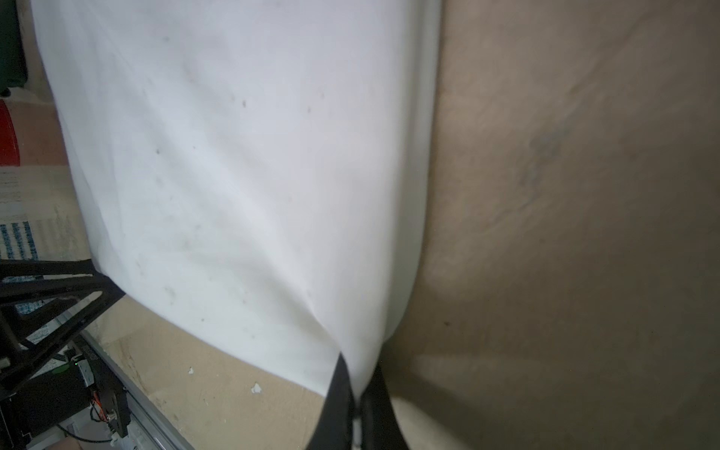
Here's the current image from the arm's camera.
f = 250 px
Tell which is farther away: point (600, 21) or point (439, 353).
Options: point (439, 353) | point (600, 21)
point (439, 353)
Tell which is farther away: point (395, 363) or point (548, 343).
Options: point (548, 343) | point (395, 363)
point (395, 363)
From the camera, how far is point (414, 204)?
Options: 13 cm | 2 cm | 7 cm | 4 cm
7 cm
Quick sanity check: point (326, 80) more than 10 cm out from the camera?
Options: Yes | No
No
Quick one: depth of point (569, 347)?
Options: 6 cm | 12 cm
6 cm
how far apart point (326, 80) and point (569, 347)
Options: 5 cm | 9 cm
9 cm
